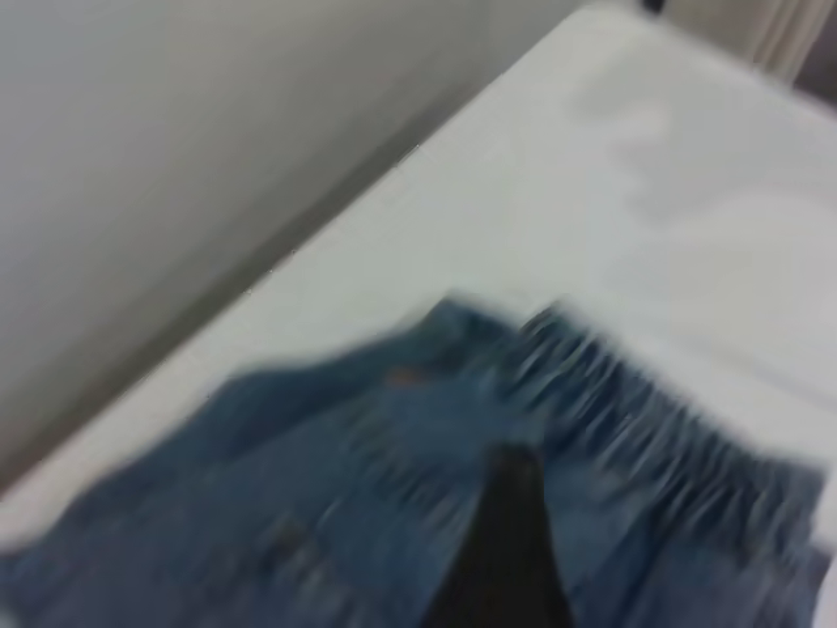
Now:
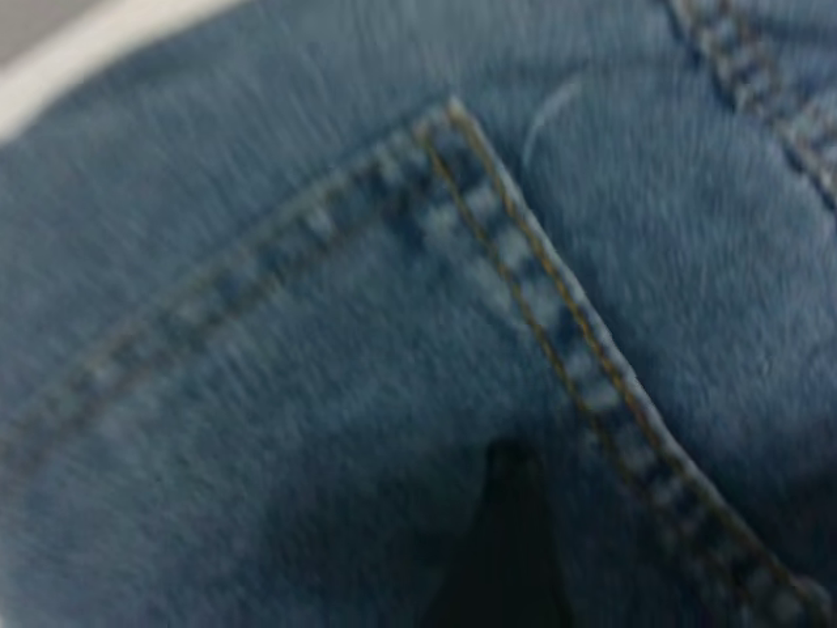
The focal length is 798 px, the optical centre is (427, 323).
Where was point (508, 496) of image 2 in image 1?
on the gripper
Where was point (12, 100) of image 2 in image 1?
[49, 500]
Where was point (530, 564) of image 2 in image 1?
on the gripper
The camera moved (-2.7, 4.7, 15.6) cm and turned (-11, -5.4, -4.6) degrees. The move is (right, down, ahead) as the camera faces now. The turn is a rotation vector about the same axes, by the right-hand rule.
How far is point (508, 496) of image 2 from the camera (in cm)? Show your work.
In image 1: it moves with the camera, so can't triangulate
Depth by eye: about 10.8 cm
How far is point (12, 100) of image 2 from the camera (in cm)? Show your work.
In image 1: (49, 500)
Lens distortion: small
Without the rotation = (49, 500) rotated by (11, 5.4, 4.6) degrees = (138, 314)
Parallax in y = 314 - 100 = 214 px
Pixels from centre = 314 - 323 = -9 px
Depth = (focal length * move down - pixels from centre * move ahead) / parallax = (798 * 4.7 - (-9) * 15.6) / 214 = (3750.6 - (-140.4)) / 214 = 3891 / 214 = 18.2 cm
